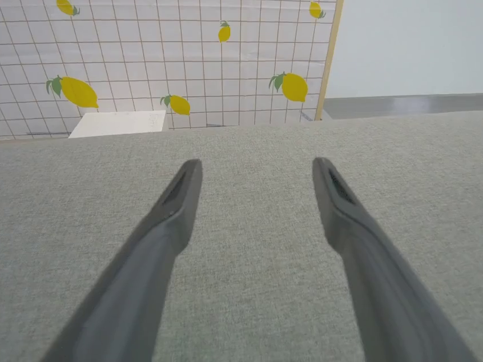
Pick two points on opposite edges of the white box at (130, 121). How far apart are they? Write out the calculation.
Actual size ≈ 23.0 cm
Endpoints: (76, 125), (165, 119)
Size in the image = √((165 - 76)² + (125 - 119)²) = 89 px
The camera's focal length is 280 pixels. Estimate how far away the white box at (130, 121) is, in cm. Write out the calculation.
Distance = focal length · actual size / size in the image = 280 · 23.0 / 89 = 72.4 cm
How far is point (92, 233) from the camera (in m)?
0.18
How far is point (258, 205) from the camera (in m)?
0.21
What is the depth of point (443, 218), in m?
0.20
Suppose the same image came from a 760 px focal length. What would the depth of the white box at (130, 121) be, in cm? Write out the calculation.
Distance = focal length · actual size / size in the image = 760 · 23.0 / 89 = 196.4 cm
